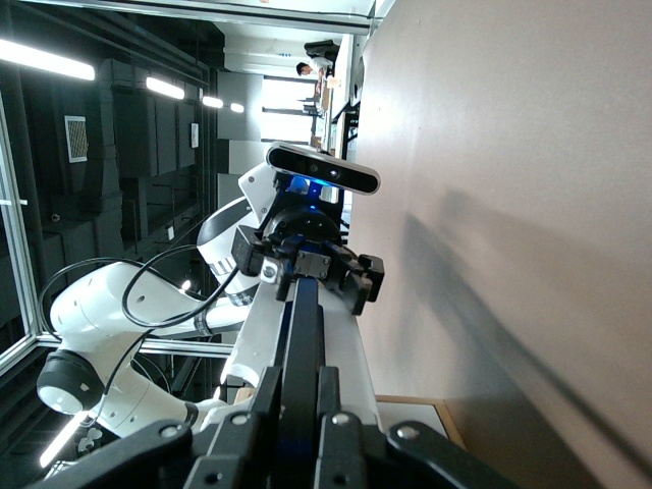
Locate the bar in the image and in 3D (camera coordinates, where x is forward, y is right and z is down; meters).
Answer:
(304, 315), at (0.196, -0.012, 0.034)

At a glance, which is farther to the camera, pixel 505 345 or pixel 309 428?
pixel 505 345

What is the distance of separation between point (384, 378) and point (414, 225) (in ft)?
0.986

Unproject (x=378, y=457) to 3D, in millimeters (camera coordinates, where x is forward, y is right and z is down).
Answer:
(108, 14, 58)

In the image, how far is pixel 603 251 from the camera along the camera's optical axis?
7.85 inches

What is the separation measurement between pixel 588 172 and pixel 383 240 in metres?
0.581

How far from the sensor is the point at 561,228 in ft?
0.769

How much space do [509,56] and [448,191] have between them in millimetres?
154

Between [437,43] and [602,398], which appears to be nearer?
[602,398]

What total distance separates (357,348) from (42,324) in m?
1.712

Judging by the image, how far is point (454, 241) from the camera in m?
0.408

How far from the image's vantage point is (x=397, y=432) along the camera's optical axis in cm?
11.0

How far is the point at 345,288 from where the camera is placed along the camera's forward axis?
272mm

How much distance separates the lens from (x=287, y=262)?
27.4 centimetres

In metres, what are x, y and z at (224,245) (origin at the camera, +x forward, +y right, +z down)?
(0.465, -0.123, -0.001)

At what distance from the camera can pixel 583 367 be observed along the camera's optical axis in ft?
0.687

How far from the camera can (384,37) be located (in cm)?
92.1

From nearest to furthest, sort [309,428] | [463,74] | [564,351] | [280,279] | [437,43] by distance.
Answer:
[309,428] → [564,351] → [280,279] → [463,74] → [437,43]
